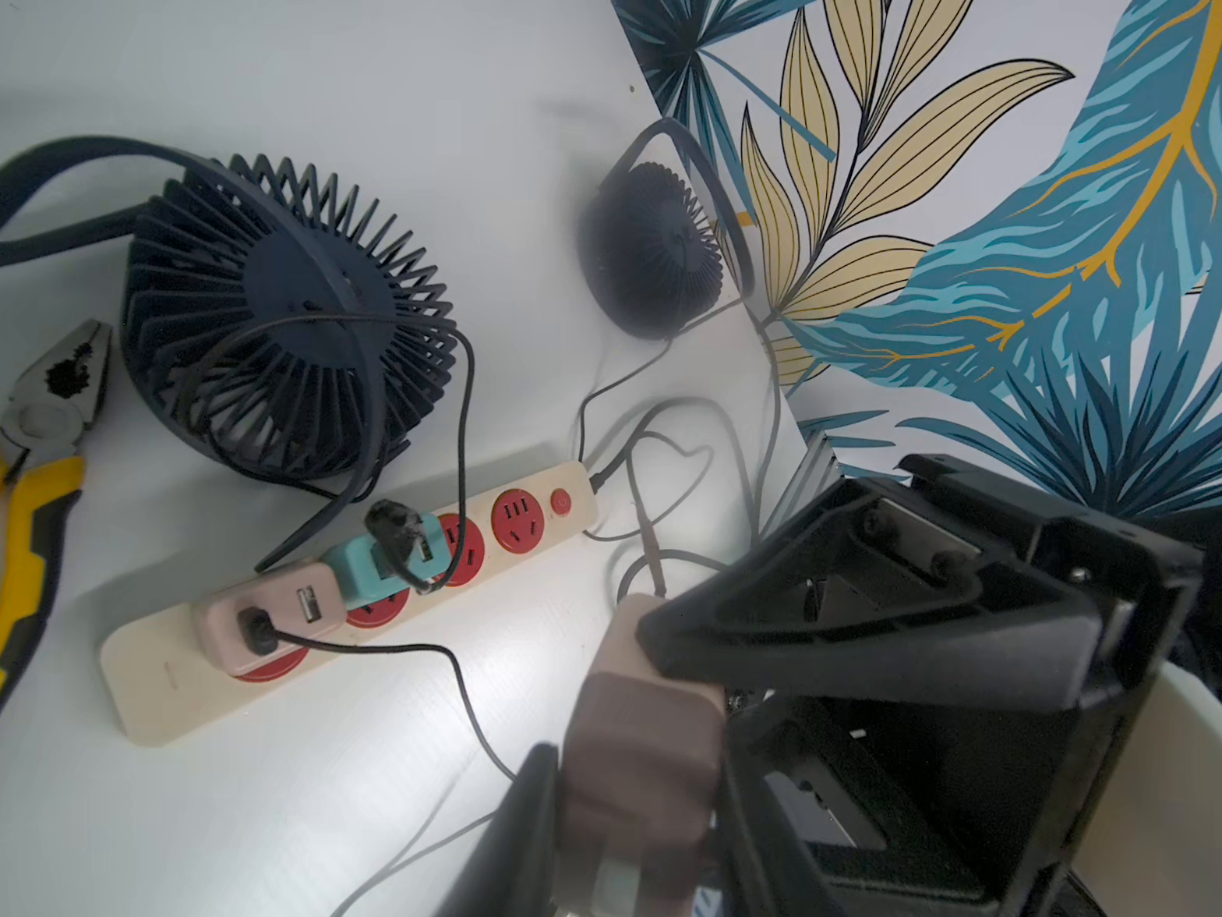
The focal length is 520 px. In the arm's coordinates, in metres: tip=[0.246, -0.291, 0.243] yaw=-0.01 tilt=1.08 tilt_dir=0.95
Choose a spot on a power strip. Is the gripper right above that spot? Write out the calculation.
Power strip: at (155, 693)
Where the gripper would land: (278, 703)
Offset right in the image ~ -0.048 m
Offset up in the image ~ 0.007 m
Image right, in the arm's axes = (cos(yaw), sin(yaw)) = (cos(-0.01), sin(-0.01)) = (1.000, -0.010)
Image up, in the arm's axes = (-sin(yaw), cos(yaw)) = (0.010, 1.000)
Move = offset right * image right + offset up * image up = -0.048 * (1.000, -0.010) + 0.007 * (0.010, 1.000) = (-0.048, 0.007) m
New position = tip + move = (0.246, -0.291) + (-0.048, 0.007) = (0.198, -0.284) m
Length of the move = sqrt((-0.048)**2 + 0.007**2) = 0.049 m
Lined up (within 0.02 m)? 0.049 >= 0.02, so no
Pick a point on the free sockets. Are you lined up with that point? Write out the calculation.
Free sockets: at (519, 518)
Where the gripper would land: (278, 703)
Offset right in the image ~ 0.101 m
Offset up in the image ~ 0.094 m
Image right, in the arm's axes = (cos(yaw), sin(yaw)) = (cos(-0.01), sin(-0.01)) = (1.000, -0.010)
Image up, in the arm's axes = (-sin(yaw), cos(yaw)) = (0.010, 1.000)
Move = offset right * image right + offset up * image up = 0.101 * (1.000, -0.010) + 0.094 * (0.010, 1.000) = (0.102, 0.093) m
New position = tip + move = (0.246, -0.291) + (0.102, 0.093) = (0.348, -0.198) m
Length of the move = sqrt(0.102**2 + 0.093**2) = 0.138 m
Lined up (within 0.02 m)? 0.138 >= 0.02, so no
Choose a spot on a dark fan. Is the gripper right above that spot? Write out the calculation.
Dark fan: at (275, 307)
Where the gripper would land: (278, 703)
Offset right in the image ~ -0.045 m
Offset up in the image ~ 0.146 m
Image right, in the arm's axes = (cos(yaw), sin(yaw)) = (cos(-0.01), sin(-0.01)) = (1.000, -0.010)
Image up, in the arm's axes = (-sin(yaw), cos(yaw)) = (0.010, 1.000)
Move = offset right * image right + offset up * image up = -0.045 * (1.000, -0.010) + 0.146 * (0.010, 1.000) = (-0.044, 0.146) m
New position = tip + move = (0.246, -0.291) + (-0.044, 0.146) = (0.202, -0.145) m
Length of the move = sqrt((-0.044)**2 + 0.146**2) = 0.152 m
Lined up (within 0.02 m)? 0.152 >= 0.02, so no
